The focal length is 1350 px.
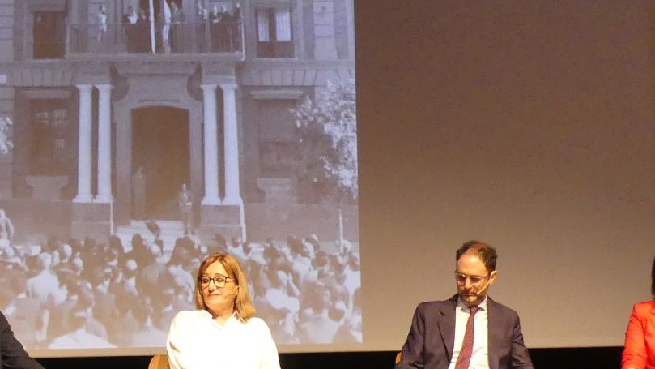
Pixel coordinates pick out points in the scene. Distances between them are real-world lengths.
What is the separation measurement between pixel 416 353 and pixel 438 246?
1288 millimetres

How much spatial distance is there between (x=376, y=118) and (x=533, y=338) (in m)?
1.34

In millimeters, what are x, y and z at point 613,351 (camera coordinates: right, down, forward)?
(1432, 839, 6917)

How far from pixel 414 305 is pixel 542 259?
0.71m

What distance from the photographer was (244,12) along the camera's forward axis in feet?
21.1

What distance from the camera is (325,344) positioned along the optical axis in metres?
6.45

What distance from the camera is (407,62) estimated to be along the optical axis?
21.8ft

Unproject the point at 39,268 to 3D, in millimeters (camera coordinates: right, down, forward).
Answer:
(-1336, 387, 6169)

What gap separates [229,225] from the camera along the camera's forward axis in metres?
6.35

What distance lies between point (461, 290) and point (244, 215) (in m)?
1.31

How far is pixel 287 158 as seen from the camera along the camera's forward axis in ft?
21.2

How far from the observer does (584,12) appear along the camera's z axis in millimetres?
6855

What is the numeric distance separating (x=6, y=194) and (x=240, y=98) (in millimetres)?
1196

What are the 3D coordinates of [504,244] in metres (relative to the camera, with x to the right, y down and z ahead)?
(0.87, 0.30, 6.76)

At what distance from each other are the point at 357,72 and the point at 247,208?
869 millimetres

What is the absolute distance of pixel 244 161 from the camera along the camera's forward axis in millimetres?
6392

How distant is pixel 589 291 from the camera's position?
6.82 metres

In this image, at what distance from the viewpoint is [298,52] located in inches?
255
